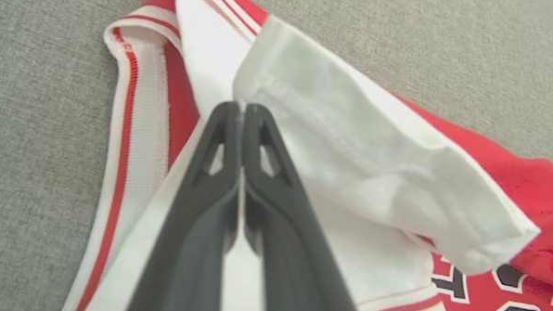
### I'm trying to figure out if the surface at (496, 48) or the surface at (8, 150) is closer to the camera. Which?
[a] the surface at (8, 150) [b] the surface at (496, 48)
[a]

### What's farther from the viewpoint: the surface at (413, 45) or the surface at (281, 227)?
[a] the surface at (281, 227) [b] the surface at (413, 45)
[b]

### How far is the surface at (109, 166) from me, looking through this camera?
[a] 41.1 cm [b] 25.8 cm [c] 16.2 cm
[c]

### depth from camera for the surface at (17, 73)
[a] 15.2 cm [b] 8.5 cm [c] 4.8 cm [d] 2.7 cm
[a]

### Camera-to-surface at (88, 57) range?
[a] 10.7 cm [b] 26.1 cm [c] 16.7 cm [d] 6.8 cm
[c]

